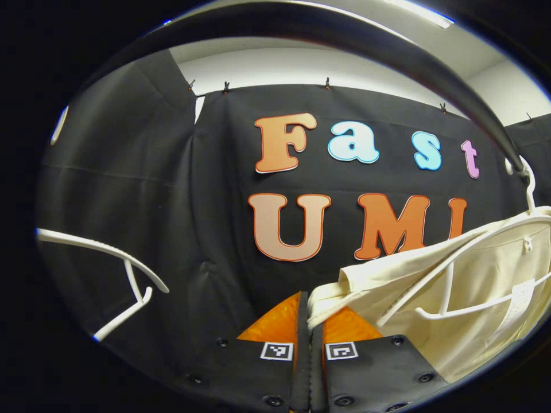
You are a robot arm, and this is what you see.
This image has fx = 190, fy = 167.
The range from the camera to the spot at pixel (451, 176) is twenty-two inches.
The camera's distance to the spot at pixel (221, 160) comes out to thirty-two inches.
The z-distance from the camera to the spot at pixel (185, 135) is twenty-nine inches.
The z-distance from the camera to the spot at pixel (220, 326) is twenty-seven inches.
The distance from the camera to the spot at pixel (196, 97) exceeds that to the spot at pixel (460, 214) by twelve inches.
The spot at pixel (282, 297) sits twenty-nine inches from the camera.
